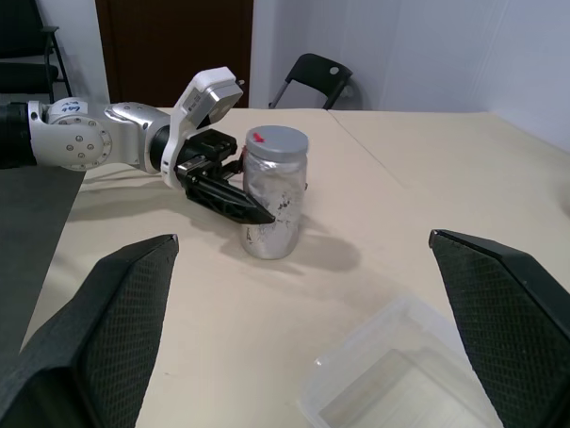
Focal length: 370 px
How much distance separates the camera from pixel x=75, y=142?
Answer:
Looks like 0.333 metres.
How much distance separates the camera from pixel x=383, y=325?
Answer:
Looks like 0.289 metres.
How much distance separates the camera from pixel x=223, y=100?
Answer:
Looks like 0.317 metres.
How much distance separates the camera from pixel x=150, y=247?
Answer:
Looks like 0.086 metres.
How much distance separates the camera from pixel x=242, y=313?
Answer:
Looks like 0.284 metres.
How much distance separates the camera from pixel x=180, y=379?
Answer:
Looks like 0.233 metres.
